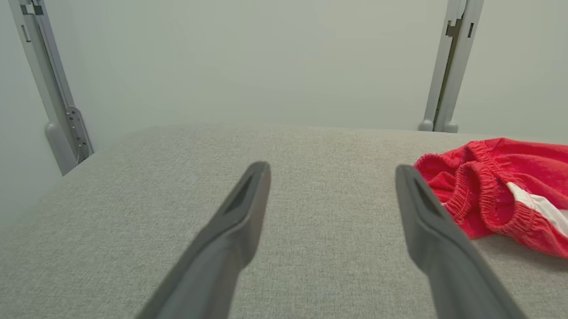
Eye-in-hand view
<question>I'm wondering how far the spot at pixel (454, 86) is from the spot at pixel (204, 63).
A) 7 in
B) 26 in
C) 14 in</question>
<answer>B)</answer>
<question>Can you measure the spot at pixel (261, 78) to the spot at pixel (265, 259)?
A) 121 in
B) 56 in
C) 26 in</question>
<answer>C)</answer>
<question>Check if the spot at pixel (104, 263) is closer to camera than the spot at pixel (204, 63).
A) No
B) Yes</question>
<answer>B)</answer>
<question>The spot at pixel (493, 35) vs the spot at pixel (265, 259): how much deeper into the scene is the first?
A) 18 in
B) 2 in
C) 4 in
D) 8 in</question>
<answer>A)</answer>
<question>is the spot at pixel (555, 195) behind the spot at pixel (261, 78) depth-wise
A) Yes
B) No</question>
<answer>B)</answer>
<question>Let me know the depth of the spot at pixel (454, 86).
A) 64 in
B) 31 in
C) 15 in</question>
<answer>B)</answer>
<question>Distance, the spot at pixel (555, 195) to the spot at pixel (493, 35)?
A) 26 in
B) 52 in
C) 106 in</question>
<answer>A)</answer>
